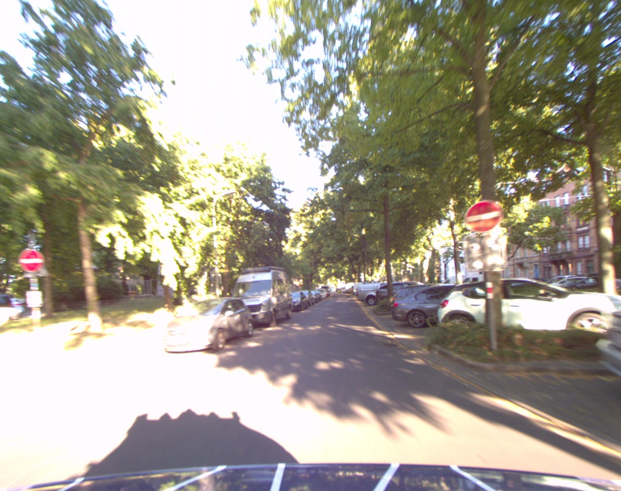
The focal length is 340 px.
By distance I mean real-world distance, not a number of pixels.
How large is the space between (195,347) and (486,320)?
6.63m

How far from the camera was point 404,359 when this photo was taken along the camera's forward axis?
7.61 metres

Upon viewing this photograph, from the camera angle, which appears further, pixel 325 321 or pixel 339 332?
pixel 325 321

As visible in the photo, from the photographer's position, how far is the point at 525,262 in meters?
64.1

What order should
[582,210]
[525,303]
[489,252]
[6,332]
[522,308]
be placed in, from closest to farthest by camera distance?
[522,308]
[525,303]
[6,332]
[582,210]
[489,252]

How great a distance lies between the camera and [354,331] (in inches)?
510

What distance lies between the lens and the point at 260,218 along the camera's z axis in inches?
858

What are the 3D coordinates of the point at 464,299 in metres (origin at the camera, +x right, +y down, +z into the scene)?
(3.94, 1.43, 8.96)

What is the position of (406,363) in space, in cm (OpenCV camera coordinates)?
(209, 259, 725)

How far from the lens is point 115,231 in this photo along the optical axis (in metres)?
9.09

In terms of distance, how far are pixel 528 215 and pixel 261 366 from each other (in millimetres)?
52055

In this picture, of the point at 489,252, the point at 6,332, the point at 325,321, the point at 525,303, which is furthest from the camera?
the point at 489,252

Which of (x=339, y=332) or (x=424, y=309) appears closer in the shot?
(x=424, y=309)

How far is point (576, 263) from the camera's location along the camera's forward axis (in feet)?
174

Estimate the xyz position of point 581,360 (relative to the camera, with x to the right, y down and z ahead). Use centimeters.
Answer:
(446, 192, 576)

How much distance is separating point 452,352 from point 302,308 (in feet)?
55.5

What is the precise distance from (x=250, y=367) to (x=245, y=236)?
16.0 meters

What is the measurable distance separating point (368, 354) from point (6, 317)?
70.7ft

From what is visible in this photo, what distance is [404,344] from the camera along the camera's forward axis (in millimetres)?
9614

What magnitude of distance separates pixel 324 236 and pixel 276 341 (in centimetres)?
2130

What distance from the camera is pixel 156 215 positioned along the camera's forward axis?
12373mm

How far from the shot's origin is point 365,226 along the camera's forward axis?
114 feet
